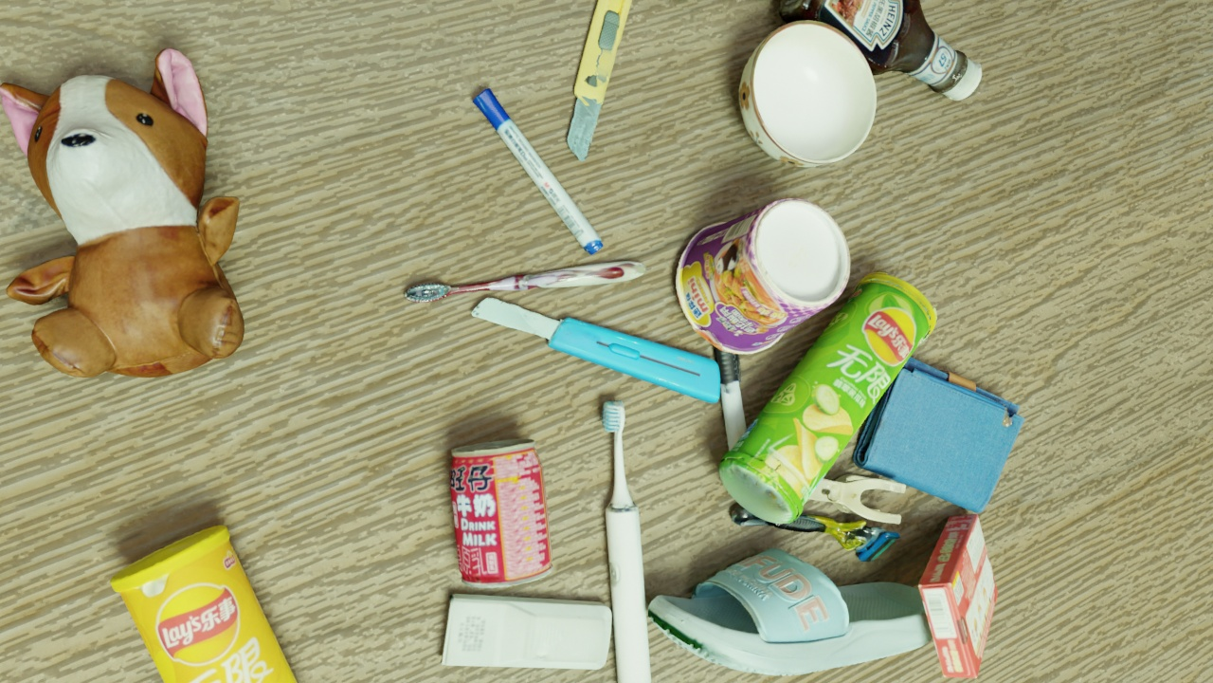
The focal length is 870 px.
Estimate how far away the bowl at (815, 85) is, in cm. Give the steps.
Edges: (807, 20), (807, 167)
Actual span across the line of sight: about 11.9 cm
Apparent span = 167 - 20 = 147 px
Depth = focal length * actual span / apparent span = 870 * 11.9 / 147 = 70.4 cm
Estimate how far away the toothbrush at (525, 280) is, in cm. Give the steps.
Edges: (404, 296), (645, 268)
Actual span across the line of sight: about 18.2 cm
Apparent span = sqrt((645 - 404)^2 + (296 - 268)^2) = 243 px
Depth = focal length * actual span / apparent span = 870 * 18.2 / 243 = 65.2 cm
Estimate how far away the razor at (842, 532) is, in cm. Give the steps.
Edges: (731, 504), (887, 549)
Actual span across the line of sight: about 13.4 cm
Apparent span = sqrt((887 - 731)^2 + (549 - 504)^2) = 162 px
Depth = focal length * actual span / apparent span = 870 * 13.4 / 162 = 72.0 cm
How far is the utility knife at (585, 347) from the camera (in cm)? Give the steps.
Edges: (478, 303), (721, 384)
Actual span across the line of sight: about 19.7 cm
Apparent span = sqrt((721 - 478)^2 + (384 - 303)^2) = 256 px
Depth = focal length * actual span / apparent span = 870 * 19.7 / 256 = 66.9 cm
